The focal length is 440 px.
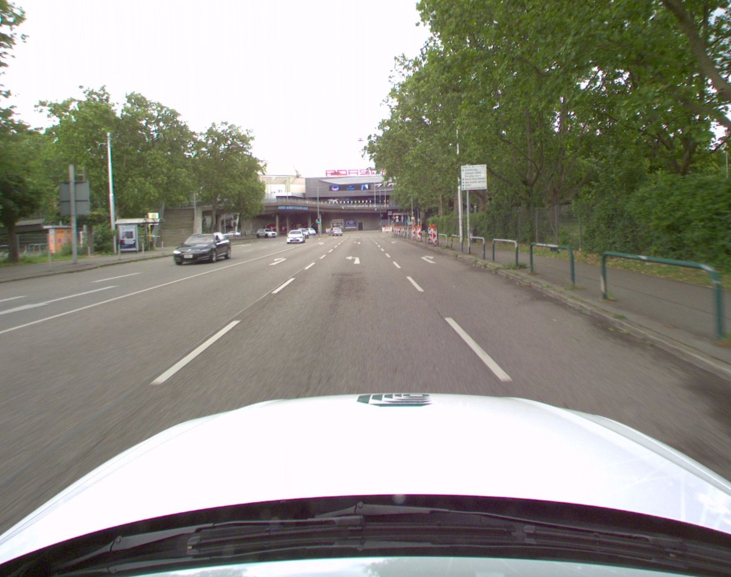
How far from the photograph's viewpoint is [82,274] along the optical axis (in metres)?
19.3

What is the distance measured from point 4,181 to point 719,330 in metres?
28.5

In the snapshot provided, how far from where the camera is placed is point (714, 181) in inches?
370

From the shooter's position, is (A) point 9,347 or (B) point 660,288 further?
(B) point 660,288

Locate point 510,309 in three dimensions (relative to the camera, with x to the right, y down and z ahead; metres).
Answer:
(2.65, 0.35, 8.02)

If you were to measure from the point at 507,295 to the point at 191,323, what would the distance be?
248 inches

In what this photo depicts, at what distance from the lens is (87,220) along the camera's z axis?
29.8 meters

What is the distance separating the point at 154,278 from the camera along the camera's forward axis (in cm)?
1476

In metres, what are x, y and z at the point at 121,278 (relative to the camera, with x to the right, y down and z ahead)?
(-8.22, -0.40, 15.53)

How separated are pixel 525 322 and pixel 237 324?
14.6ft

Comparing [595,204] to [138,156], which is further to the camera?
[138,156]

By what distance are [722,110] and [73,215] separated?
27678mm

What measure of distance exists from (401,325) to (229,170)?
186ft

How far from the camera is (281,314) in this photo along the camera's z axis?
7.82 m

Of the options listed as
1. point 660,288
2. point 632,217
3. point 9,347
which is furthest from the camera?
point 632,217

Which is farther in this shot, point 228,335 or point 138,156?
point 138,156

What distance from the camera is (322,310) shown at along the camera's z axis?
8194mm

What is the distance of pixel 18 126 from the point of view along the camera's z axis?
56.3 ft

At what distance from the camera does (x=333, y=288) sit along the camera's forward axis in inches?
439

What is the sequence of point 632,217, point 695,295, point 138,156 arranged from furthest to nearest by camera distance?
point 138,156
point 632,217
point 695,295

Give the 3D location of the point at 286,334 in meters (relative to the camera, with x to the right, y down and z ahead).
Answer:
(-1.11, 0.61, 6.49)

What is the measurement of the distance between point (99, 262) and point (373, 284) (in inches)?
806

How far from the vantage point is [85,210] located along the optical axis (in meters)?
24.0
